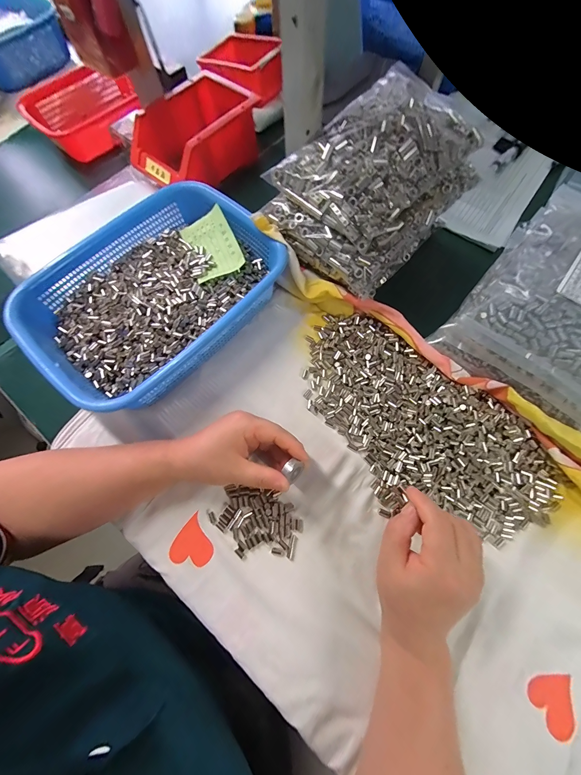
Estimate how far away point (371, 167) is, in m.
0.290
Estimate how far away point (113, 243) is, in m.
0.320
